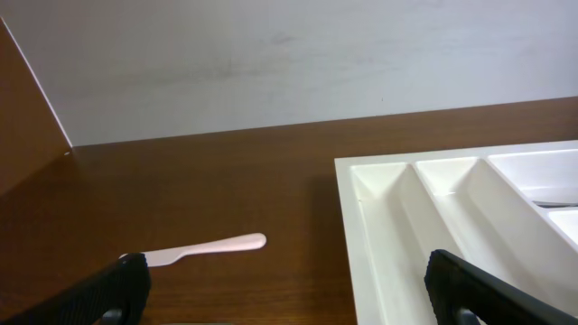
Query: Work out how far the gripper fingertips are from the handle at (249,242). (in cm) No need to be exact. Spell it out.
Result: Twenty-five centimetres.
